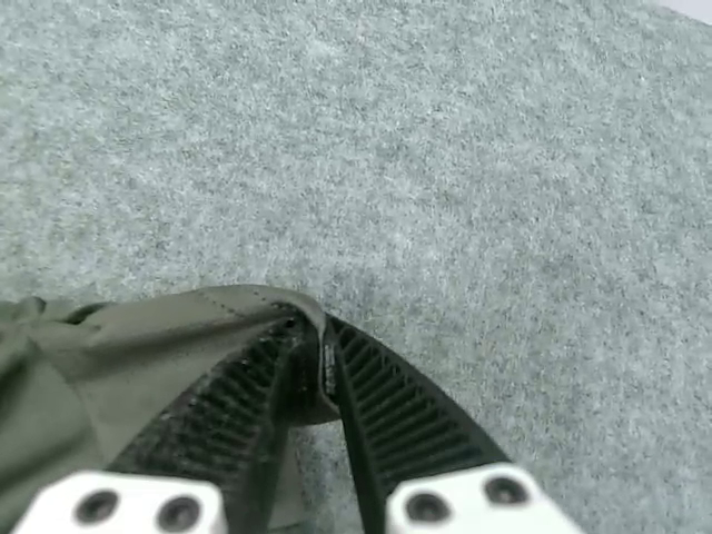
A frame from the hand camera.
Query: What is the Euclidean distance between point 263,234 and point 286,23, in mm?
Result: roughly 99 millimetres
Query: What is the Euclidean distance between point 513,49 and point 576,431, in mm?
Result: roughly 175 millimetres
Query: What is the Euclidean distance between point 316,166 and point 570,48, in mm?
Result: roughly 147 millimetres
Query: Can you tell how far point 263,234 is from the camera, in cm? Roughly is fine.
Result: Around 20 centimetres.
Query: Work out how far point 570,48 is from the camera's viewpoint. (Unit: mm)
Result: Its depth is about 252 millimetres.
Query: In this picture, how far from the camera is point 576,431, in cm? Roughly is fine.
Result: Roughly 20 centimetres from the viewpoint.
